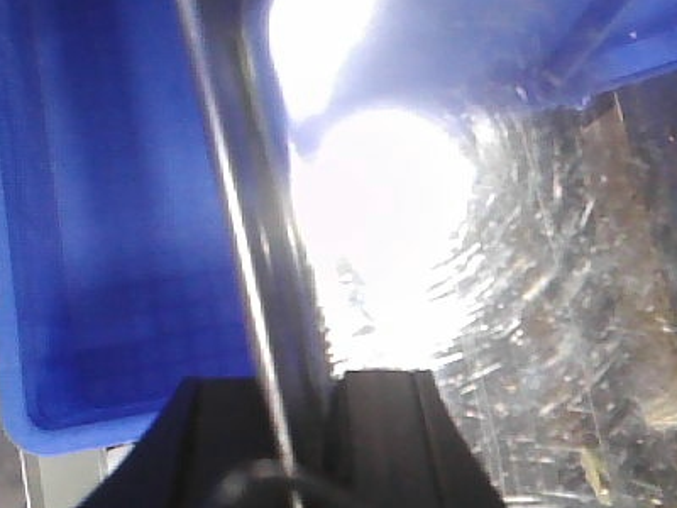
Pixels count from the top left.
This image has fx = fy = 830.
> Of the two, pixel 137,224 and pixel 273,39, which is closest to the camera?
pixel 273,39
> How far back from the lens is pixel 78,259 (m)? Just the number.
0.641
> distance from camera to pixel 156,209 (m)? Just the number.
0.657
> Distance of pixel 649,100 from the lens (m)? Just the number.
0.202
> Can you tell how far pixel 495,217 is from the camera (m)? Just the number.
0.194
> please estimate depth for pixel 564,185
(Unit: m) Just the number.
0.198
